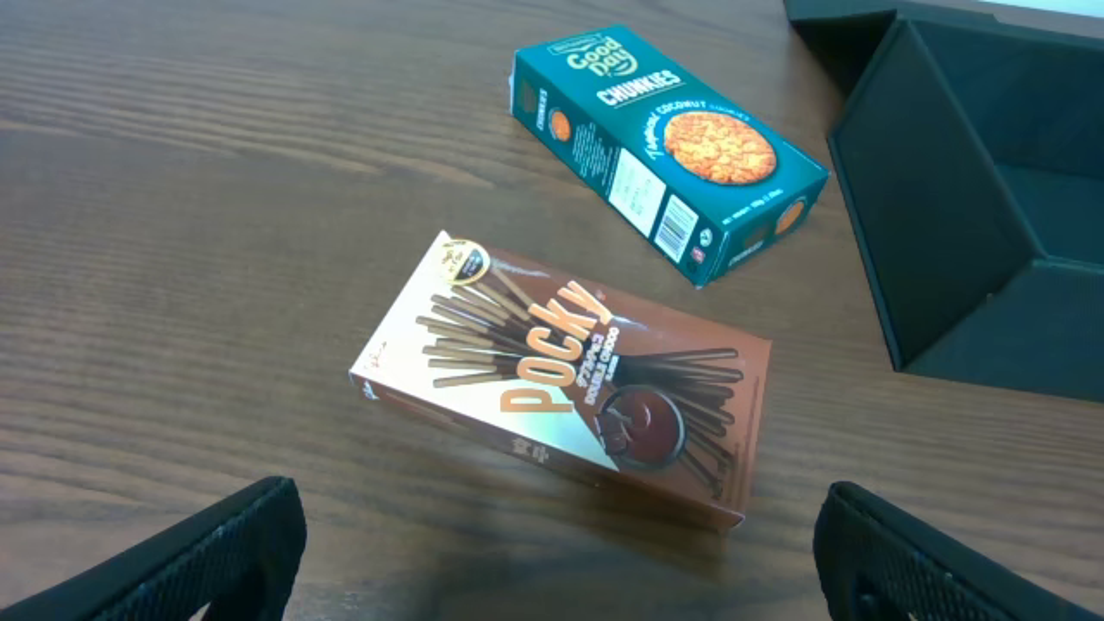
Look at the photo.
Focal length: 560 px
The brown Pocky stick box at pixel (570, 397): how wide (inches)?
I'd estimate 2.9 in.
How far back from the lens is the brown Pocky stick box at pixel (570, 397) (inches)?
8.0 in, roughly.
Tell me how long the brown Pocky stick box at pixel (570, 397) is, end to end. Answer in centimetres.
around 14.5 cm
